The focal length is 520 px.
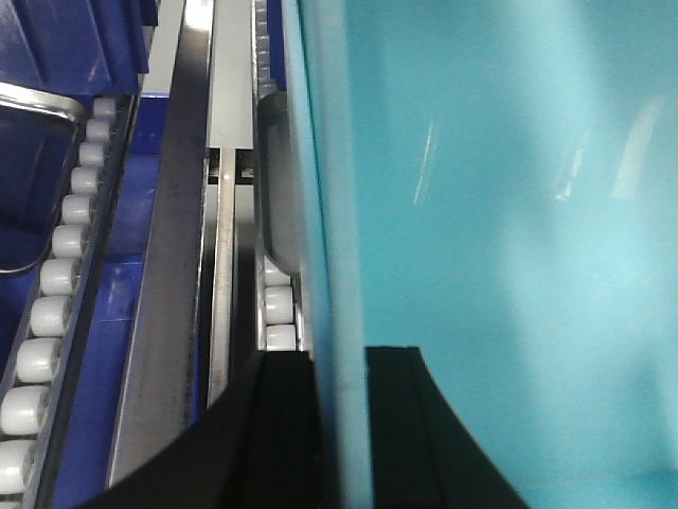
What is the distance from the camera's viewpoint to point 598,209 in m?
0.213

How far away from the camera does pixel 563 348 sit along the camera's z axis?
8.20 inches

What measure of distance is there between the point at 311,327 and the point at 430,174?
0.435 ft

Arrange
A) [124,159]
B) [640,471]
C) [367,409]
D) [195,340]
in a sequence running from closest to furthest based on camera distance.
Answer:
[367,409] → [640,471] → [195,340] → [124,159]

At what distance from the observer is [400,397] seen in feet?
0.295

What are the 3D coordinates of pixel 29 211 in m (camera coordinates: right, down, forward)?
(-0.265, -0.016, 0.481)

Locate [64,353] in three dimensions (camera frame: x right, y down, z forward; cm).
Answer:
(-18.2, 8.8, 37.4)

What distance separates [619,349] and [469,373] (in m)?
0.059

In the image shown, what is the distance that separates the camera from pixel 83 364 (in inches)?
15.74

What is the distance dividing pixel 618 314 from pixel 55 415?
33.4 centimetres

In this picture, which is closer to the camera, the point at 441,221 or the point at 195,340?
the point at 441,221

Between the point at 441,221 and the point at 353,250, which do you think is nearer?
the point at 353,250

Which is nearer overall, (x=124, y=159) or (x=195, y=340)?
(x=195, y=340)

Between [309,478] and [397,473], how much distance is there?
13mm

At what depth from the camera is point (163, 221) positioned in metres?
0.406

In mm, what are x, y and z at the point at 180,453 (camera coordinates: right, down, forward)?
(-20, 32, 76)

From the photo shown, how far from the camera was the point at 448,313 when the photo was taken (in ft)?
0.695

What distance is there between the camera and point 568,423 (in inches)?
8.07

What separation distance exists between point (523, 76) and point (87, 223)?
368 mm

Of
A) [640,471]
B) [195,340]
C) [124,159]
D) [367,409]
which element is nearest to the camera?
[367,409]

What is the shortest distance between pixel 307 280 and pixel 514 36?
0.157 metres

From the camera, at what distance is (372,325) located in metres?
0.214

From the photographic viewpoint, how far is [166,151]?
18.08 inches
